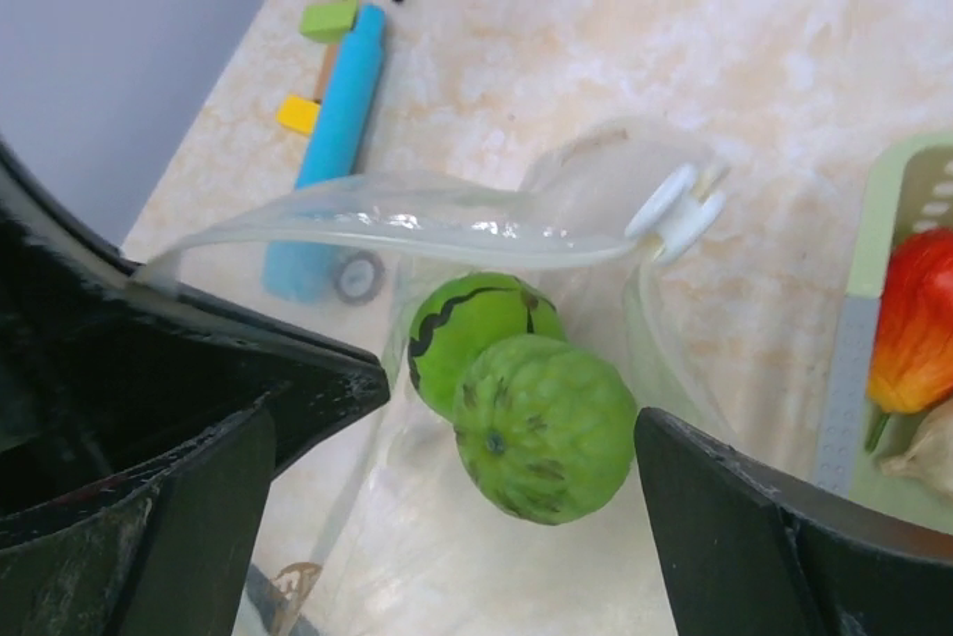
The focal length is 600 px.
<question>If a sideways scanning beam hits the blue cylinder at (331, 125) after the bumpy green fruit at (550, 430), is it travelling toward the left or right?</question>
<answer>left</answer>
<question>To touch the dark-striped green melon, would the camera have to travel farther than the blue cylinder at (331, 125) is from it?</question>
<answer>no</answer>
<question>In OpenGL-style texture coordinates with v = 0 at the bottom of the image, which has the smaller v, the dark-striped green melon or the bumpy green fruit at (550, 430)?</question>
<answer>the bumpy green fruit</answer>
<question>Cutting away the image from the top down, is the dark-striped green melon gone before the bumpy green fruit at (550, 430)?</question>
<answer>yes</answer>
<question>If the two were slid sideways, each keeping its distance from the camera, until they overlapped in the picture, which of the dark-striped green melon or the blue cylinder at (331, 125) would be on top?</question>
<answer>the dark-striped green melon</answer>
